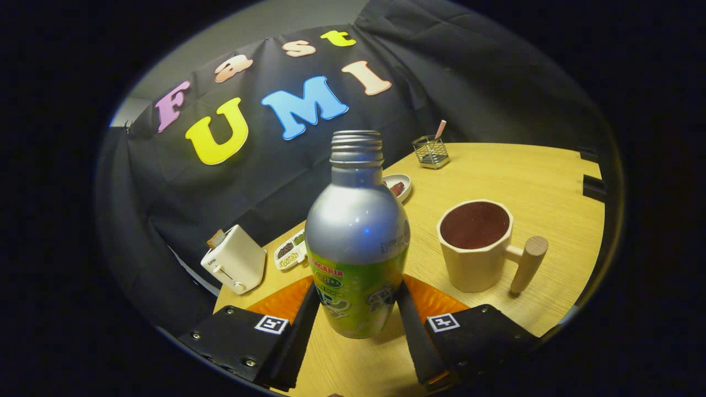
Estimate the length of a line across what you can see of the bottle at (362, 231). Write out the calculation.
Physical size ~ 5.8 cm
Edges: (306, 244), (408, 222)
Size in the image = sqrt((408 - 306)**2 + (244 - 222)**2) = 104 px
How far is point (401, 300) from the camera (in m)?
0.11
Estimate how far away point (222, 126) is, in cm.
53.6
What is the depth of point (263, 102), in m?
0.58
